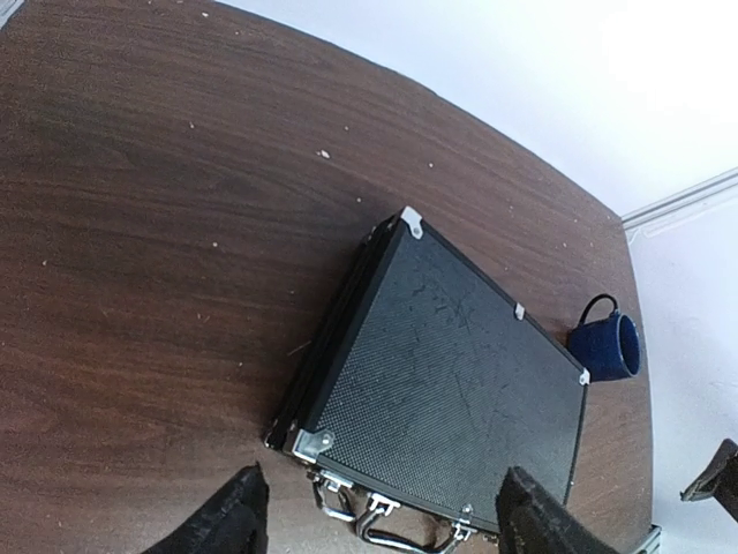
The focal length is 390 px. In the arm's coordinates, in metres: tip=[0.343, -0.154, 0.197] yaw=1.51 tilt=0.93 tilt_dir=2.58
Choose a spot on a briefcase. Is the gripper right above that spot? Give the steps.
Briefcase: pixel (431, 386)
Where the gripper would land: (234, 444)
Gap right in the picture ≈ 0.123 m
Gap up in the picture ≈ 0.047 m
Picture right, in the arm's axes = (cos(yaw), sin(yaw)) = (cos(1.51), sin(1.51)) = (0.061, 0.998)
Picture up, in the arm's axes = (-sin(yaw), cos(yaw)) = (-0.998, 0.061)
Move = gap right * picture right + gap up * picture up = 0.123 * (0.061, 0.998) + 0.047 * (-0.998, 0.061) = (-0.039, 0.126) m
Goal = tip + move = (0.343, -0.154) + (-0.039, 0.126) = (0.304, -0.028) m
Distance to move = sqrt((-0.039)^2 + 0.126^2) = 0.132 m
Lined up (within 0.02 m)? 0.132 >= 0.02, so no
